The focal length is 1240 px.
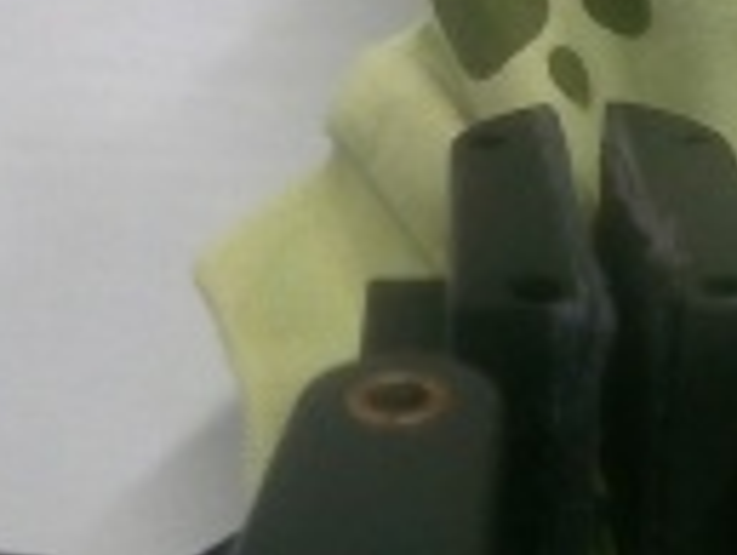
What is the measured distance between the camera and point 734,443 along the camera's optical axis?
0.086 metres

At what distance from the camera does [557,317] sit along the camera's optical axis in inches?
3.47

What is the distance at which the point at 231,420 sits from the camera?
0.523ft

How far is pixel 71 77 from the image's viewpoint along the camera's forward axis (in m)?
0.175

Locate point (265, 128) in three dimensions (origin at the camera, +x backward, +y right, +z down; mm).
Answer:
(-176, -14, -21)

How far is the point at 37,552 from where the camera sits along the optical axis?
0.494 ft

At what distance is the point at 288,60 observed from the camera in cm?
18.1

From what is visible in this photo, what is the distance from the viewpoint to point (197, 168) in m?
0.172

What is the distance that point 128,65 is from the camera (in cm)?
17.7

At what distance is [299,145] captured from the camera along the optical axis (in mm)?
176
